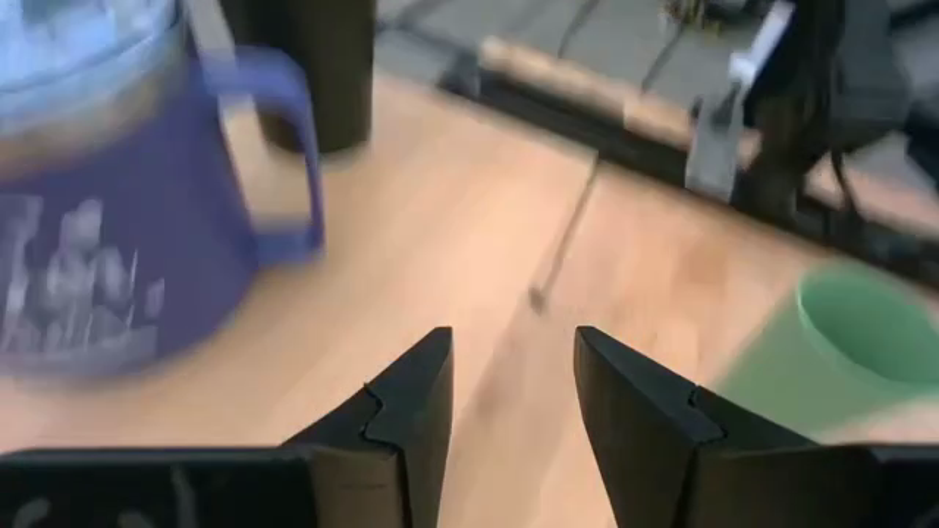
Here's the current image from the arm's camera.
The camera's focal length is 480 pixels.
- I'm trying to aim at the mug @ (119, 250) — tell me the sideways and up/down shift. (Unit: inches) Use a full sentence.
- To line the gripper up with the mug @ (119, 250), it should move 4.5 inches left and 0.5 inches up.
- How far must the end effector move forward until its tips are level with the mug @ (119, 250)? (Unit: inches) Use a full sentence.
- Moving straight along its axis, the tool tip reaches the level of the mug @ (119, 250) after 1.4 inches.
